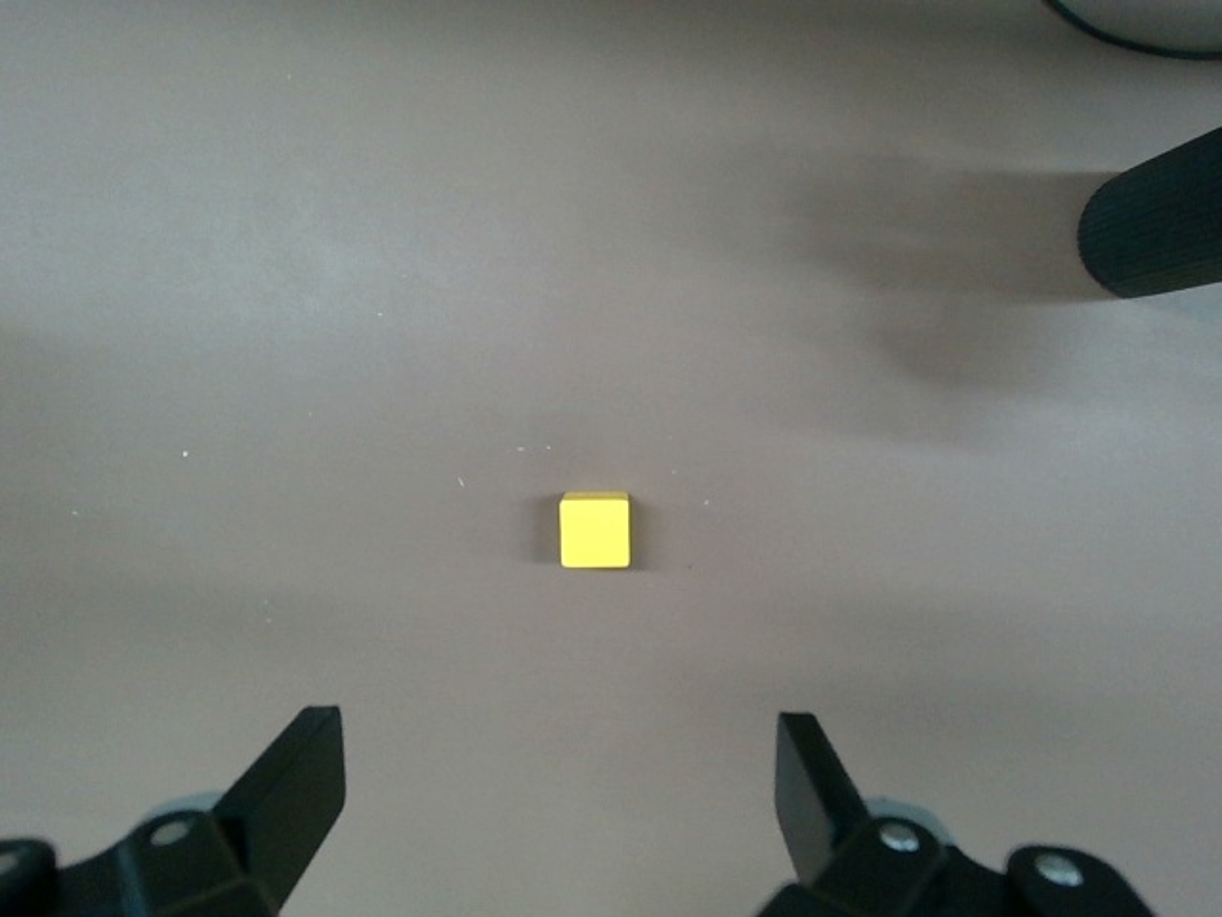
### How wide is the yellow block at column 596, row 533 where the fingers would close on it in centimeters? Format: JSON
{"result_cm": 5}

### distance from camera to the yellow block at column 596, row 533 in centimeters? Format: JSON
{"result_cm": 54}

